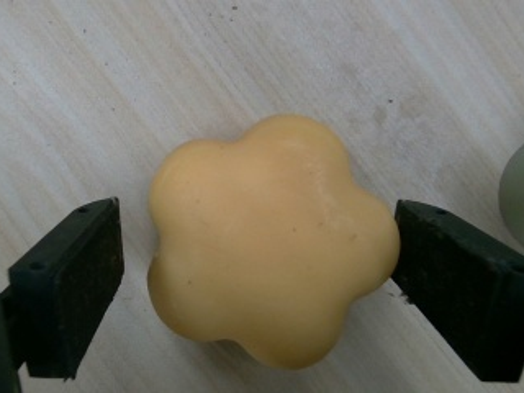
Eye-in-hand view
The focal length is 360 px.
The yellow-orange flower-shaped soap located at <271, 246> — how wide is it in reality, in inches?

Roughly 2.0 in

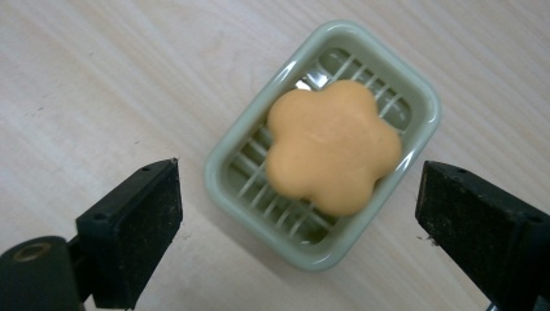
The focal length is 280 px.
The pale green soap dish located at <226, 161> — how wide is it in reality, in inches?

Roughly 3.4 in

